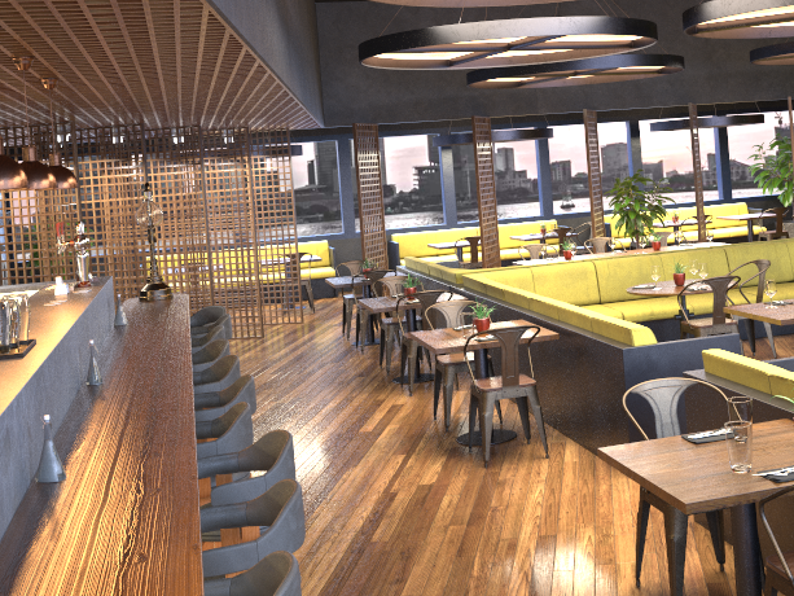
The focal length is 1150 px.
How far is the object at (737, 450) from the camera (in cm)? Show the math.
Endpoints: (738, 420), (738, 473)
Physical size ≈ 20.2 cm
Size in the image = 473 − 420 = 53 px
Distance from the camera = focal length × physical size / size in the image = 1150 × 20.2 / 53 = 438.3 cm
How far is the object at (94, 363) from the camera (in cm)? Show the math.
Endpoints: (89, 339), (99, 386)
Physical size ≈ 22.2 cm
Size in the image = √((99 − 89)² + (386 − 339)²) = 48 px
Distance from the camera = focal length × physical size / size in the image = 1150 × 22.2 / 48 = 531.9 cm
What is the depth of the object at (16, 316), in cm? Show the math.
Endpoints: (14, 292), (15, 346)
Physical size ≈ 21.6 cm
Size in the image = √((15 − 14)² + (346 − 292)²) = 54 px
Distance from the camera = focal length × physical size / size in the image = 1150 × 21.6 / 54 = 460.0 cm
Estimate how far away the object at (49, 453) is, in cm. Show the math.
Endpoints: (47, 413), (47, 483)
Physical size ≈ 21.9 cm
Size in the image = 483 − 413 = 70 px
Distance from the camera = focal length × physical size / size in the image = 1150 × 21.9 / 70 = 359.8 cm
